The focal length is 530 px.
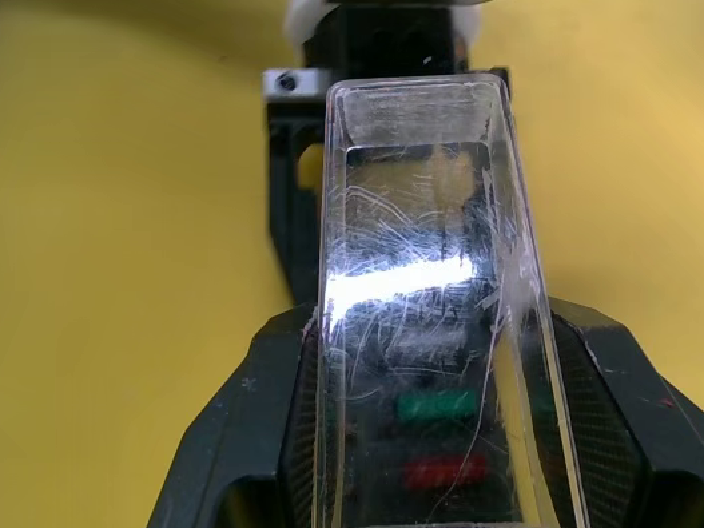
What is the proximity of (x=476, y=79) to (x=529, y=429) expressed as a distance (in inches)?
2.77

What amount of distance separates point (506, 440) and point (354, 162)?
0.06m

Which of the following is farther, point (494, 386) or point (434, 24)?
point (434, 24)

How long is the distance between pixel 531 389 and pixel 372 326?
2.8 cm

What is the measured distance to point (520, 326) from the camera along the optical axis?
88 millimetres

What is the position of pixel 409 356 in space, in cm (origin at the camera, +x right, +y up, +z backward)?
(1.0, -1.5, -8.8)

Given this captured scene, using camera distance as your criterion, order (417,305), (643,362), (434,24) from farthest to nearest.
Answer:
(434,24)
(417,305)
(643,362)

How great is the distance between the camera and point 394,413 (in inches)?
3.30

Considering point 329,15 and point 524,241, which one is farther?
point 329,15

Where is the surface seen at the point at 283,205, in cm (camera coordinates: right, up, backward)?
(-2.0, 1.7, -15.8)

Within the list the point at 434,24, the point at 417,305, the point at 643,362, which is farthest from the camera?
the point at 434,24

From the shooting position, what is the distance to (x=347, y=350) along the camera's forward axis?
88 mm

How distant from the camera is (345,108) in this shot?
110 mm

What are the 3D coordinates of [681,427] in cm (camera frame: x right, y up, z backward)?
(3.9, -1.9, -6.0)

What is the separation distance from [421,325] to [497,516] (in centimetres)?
3.2

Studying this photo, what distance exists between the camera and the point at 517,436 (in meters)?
0.08

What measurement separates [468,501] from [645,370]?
0.03 m

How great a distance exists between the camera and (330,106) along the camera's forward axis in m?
0.11

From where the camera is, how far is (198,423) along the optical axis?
0.07 m

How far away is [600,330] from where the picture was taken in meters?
0.07

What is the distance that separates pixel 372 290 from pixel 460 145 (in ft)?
0.13

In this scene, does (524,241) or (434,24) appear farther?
(434,24)

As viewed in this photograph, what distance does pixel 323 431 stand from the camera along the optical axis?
0.08 metres
